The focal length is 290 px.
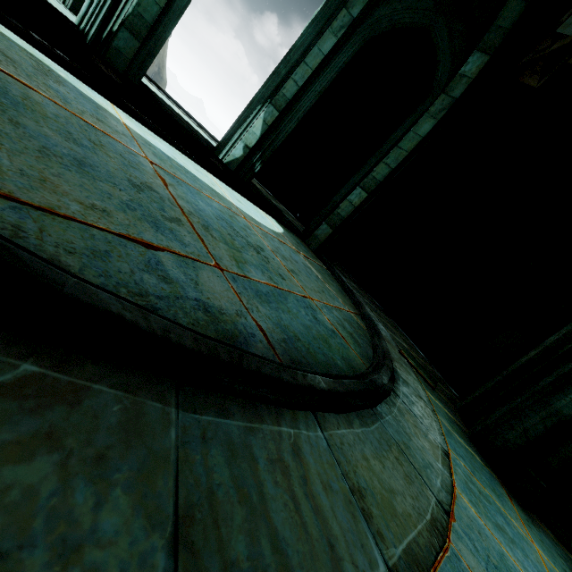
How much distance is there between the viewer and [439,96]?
645 centimetres

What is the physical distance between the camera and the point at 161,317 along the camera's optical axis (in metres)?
1.10

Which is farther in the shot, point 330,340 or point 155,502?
point 330,340

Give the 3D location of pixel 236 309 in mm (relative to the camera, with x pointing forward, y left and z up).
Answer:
(1805, 313, -149)

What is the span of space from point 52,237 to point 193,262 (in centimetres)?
81

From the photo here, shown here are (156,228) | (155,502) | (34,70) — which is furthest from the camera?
(34,70)

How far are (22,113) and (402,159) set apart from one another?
22.7ft

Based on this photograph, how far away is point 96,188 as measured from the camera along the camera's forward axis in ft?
5.43

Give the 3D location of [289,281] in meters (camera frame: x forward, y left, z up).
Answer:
(3.31, -0.04, 0.05)

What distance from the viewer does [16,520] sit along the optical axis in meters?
0.48

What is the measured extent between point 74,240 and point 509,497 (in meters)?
4.50

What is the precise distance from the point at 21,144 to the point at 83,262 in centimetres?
86

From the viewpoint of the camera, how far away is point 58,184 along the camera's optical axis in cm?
141

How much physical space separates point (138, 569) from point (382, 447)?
1509mm

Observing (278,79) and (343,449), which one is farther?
(278,79)

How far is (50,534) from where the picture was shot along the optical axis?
1.63 feet

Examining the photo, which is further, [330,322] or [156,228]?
[330,322]

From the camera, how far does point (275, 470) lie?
0.97m

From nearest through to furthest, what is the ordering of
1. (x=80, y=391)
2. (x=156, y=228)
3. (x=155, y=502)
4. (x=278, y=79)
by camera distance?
(x=155, y=502) → (x=80, y=391) → (x=156, y=228) → (x=278, y=79)

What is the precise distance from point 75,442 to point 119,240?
1.06m

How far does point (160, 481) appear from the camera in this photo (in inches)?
27.0

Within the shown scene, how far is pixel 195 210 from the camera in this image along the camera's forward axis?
2.73 m

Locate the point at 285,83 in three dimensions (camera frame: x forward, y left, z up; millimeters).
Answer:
(7293, 11, 5162)
